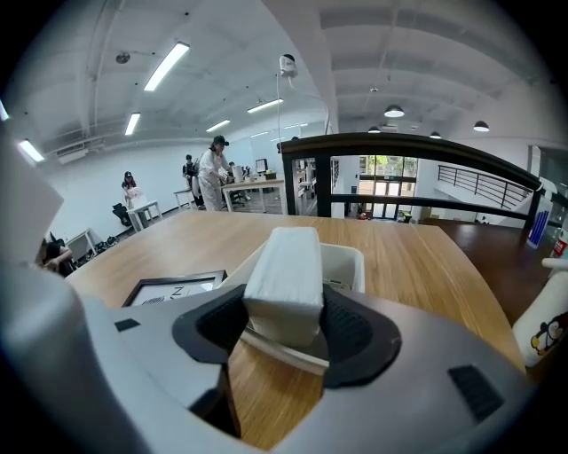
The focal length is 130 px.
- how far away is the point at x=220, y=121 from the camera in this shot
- 4486 millimetres
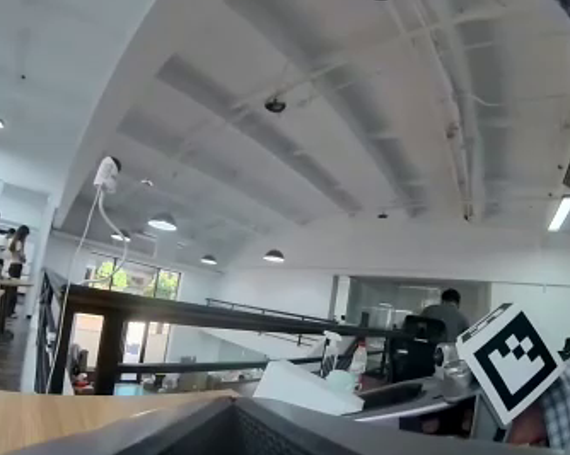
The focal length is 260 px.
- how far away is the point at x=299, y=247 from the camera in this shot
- 6206 millimetres
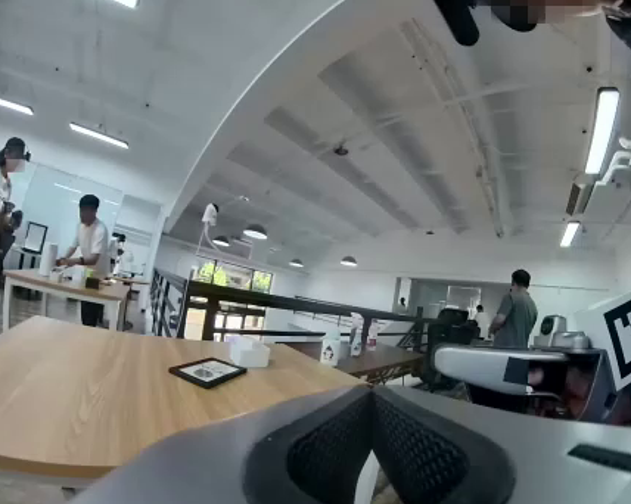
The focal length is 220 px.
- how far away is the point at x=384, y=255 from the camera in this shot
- 6203 millimetres
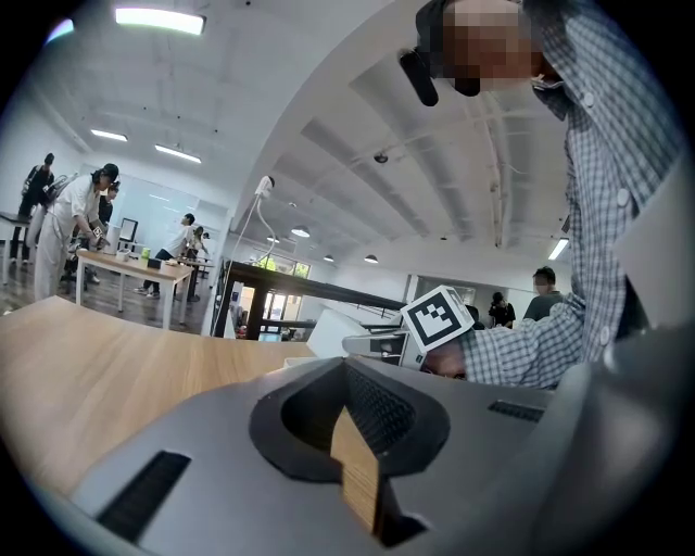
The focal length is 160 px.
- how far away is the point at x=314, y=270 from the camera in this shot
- 6311 millimetres
